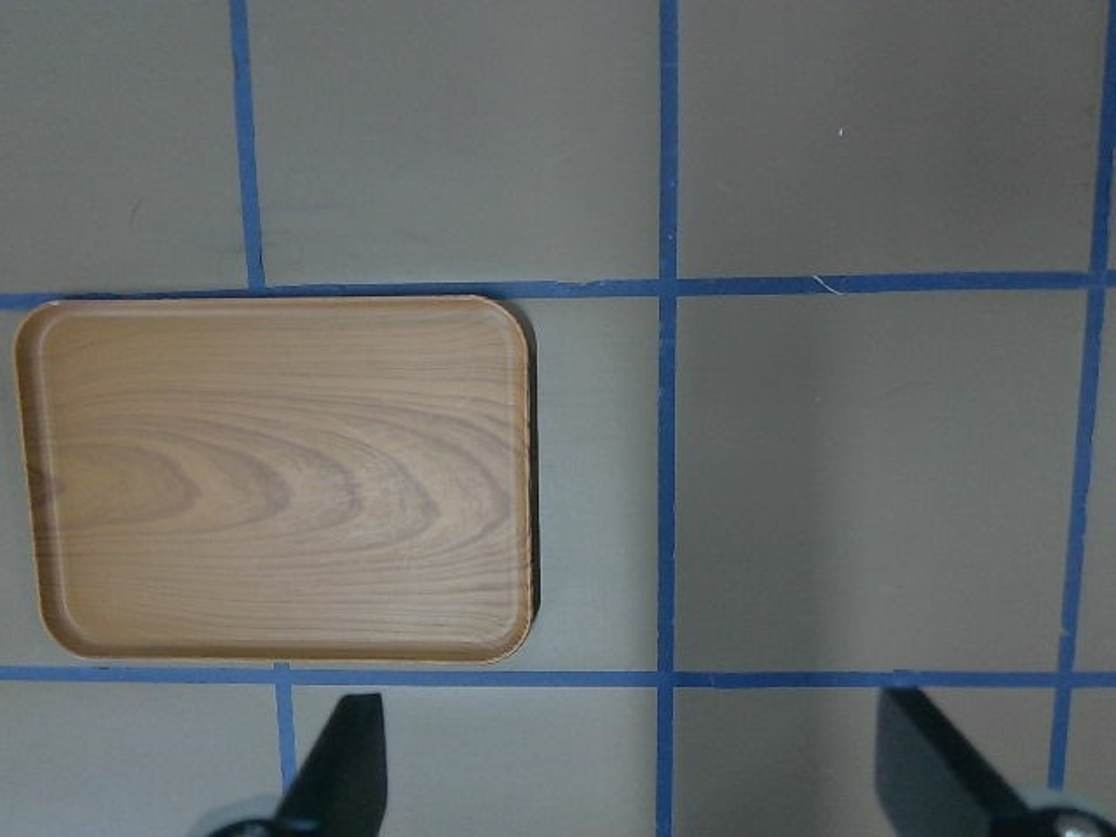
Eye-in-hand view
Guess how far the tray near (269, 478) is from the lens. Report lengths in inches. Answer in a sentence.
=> The camera sees the tray near (269, 478) at a depth of 19.5 in.
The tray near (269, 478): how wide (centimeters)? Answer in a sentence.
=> The true width of the tray near (269, 478) is 31.0 cm.
